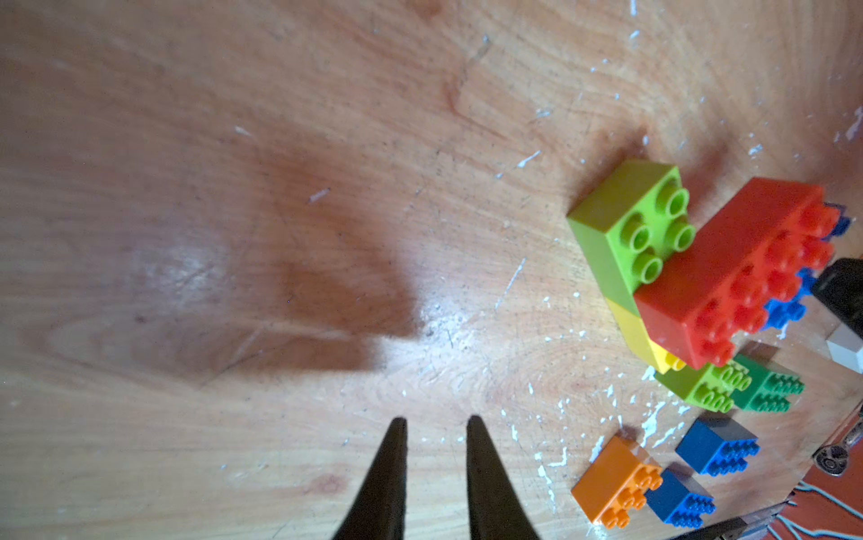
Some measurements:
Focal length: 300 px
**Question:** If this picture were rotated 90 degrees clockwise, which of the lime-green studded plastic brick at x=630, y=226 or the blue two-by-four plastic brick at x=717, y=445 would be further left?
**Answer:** The blue two-by-four plastic brick.

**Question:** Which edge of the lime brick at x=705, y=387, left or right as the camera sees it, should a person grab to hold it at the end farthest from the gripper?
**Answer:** Right.

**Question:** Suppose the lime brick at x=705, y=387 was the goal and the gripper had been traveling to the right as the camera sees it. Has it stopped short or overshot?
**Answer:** Stopped short.

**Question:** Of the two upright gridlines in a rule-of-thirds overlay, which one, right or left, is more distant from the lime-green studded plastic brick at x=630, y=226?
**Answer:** Left.

